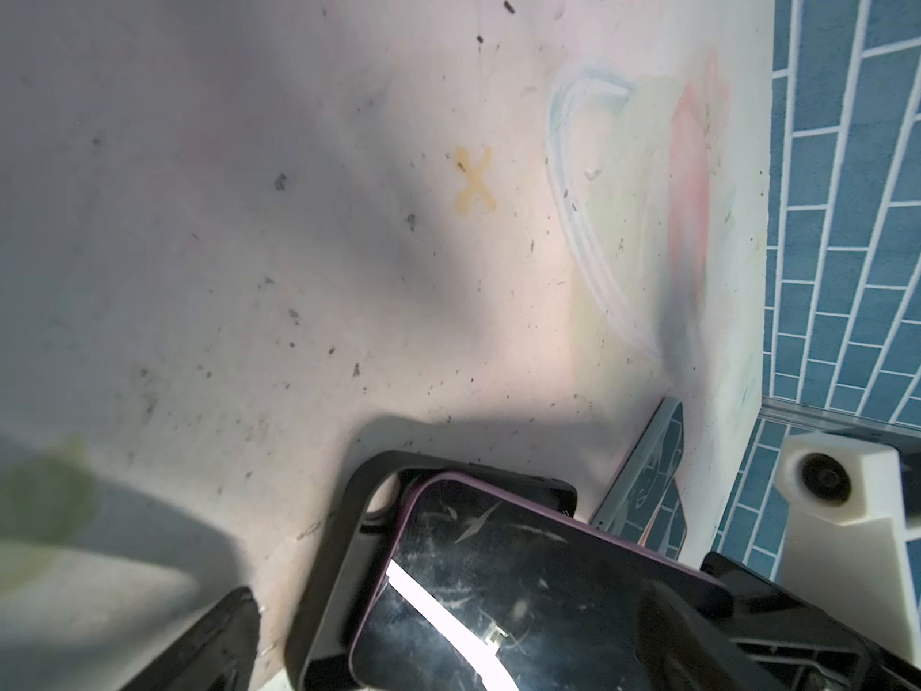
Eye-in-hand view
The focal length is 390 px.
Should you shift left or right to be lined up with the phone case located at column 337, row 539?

Looks like left.

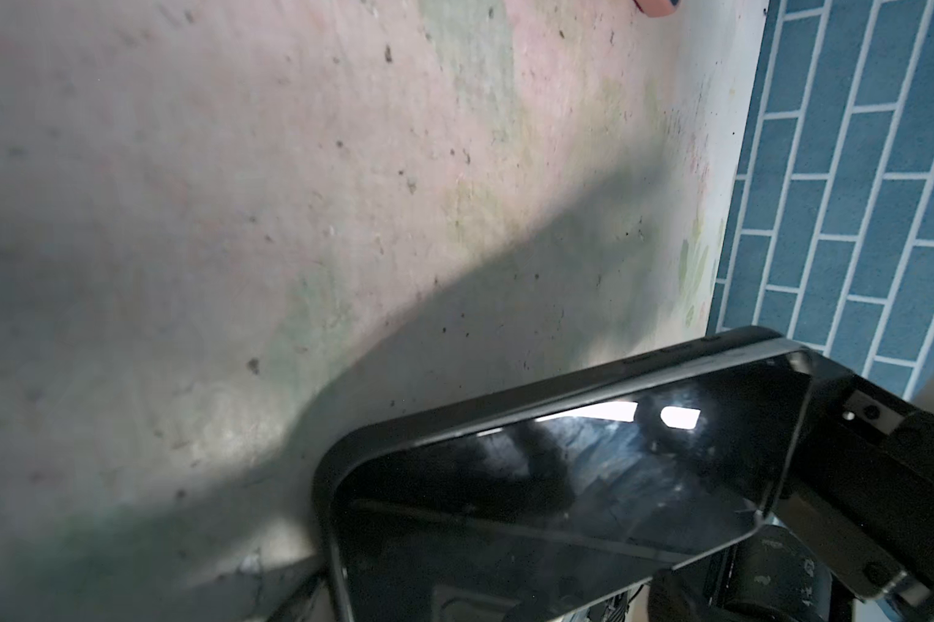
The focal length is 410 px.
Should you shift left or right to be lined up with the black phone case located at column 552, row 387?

Looks like right.

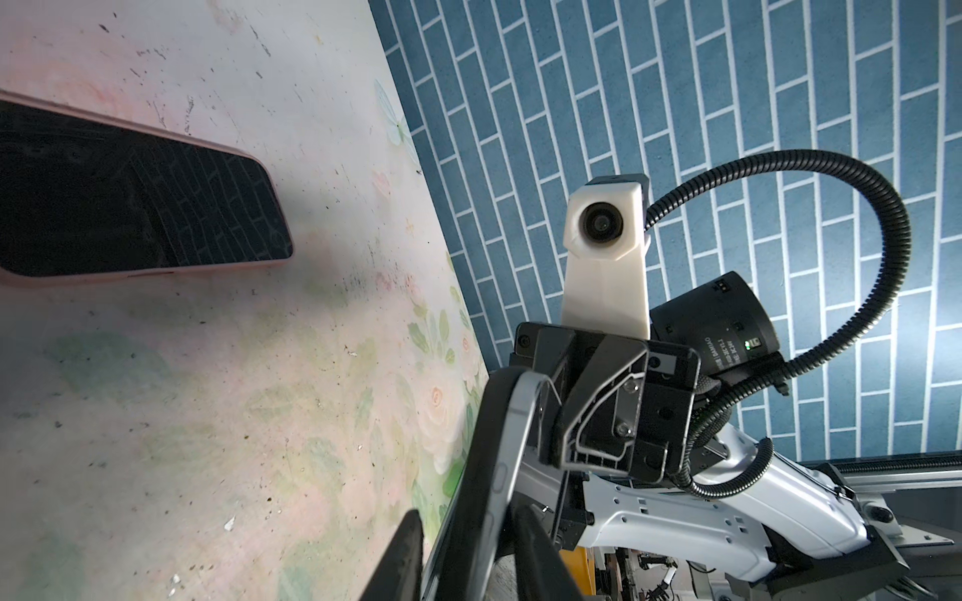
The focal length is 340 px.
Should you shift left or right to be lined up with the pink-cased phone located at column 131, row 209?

Looks like left.

